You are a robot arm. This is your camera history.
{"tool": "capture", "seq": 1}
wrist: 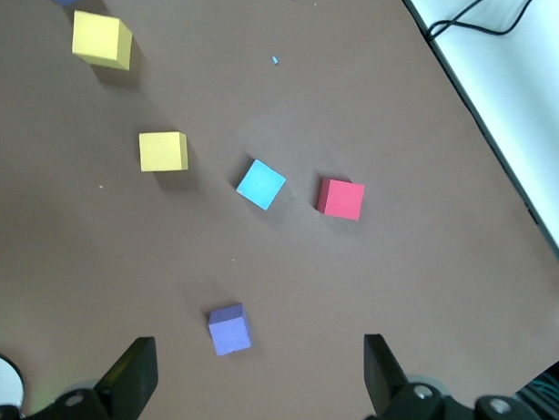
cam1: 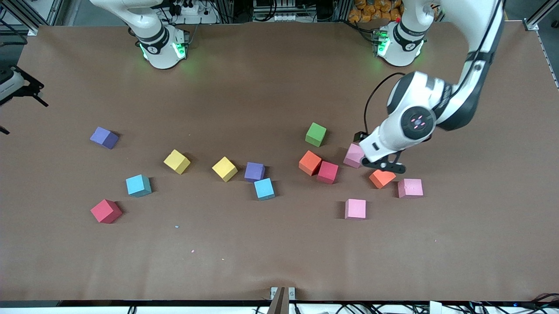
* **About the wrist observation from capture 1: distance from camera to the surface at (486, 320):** 69.8 centimetres
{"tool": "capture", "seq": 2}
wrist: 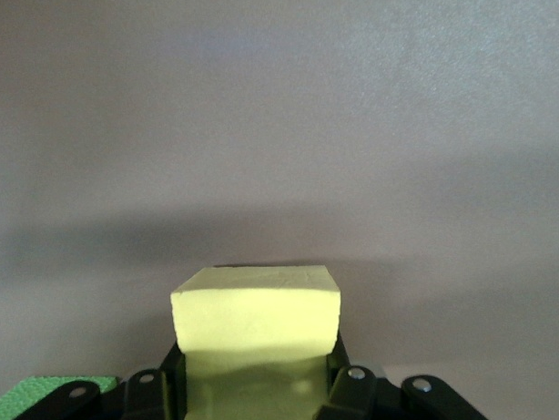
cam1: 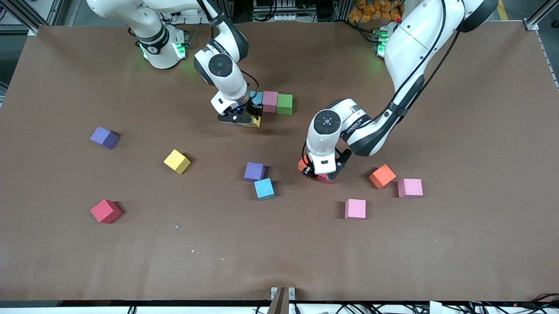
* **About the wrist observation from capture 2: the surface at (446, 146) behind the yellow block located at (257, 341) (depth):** 4.1 centimetres
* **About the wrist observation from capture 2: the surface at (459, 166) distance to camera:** 16.6 centimetres
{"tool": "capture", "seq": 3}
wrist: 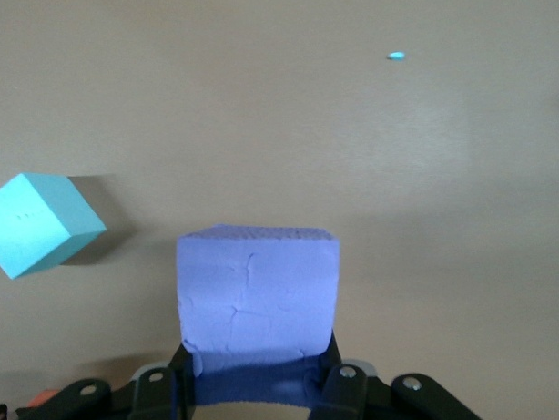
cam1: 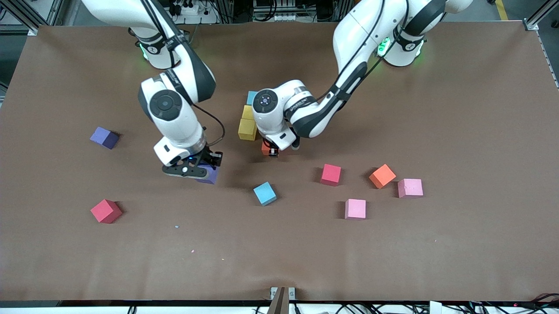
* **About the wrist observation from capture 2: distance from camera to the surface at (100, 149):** 18.6 centimetres
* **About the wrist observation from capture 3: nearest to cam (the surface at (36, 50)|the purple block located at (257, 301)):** the purple block located at (257, 301)
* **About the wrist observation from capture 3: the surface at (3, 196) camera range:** 26.6 centimetres
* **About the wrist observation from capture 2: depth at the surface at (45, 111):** 18.5 centimetres
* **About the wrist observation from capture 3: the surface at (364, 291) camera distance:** 33.0 centimetres
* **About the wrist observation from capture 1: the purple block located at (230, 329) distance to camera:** 59.4 centimetres
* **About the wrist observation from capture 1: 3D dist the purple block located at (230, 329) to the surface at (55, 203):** 36.5 centimetres
